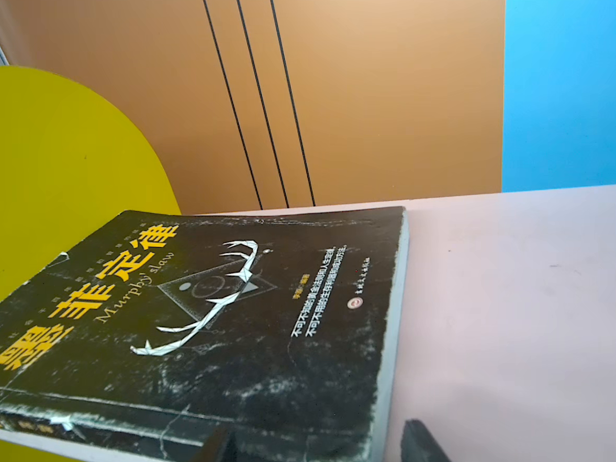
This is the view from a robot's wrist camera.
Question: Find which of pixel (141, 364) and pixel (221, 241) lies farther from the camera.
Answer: Pixel (221, 241)

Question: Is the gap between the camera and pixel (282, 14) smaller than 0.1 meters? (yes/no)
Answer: No

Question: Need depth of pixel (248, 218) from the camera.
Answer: 0.216 meters

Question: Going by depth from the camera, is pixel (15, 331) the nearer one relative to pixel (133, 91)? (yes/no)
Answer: Yes

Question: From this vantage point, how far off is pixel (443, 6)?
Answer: 0.304 meters

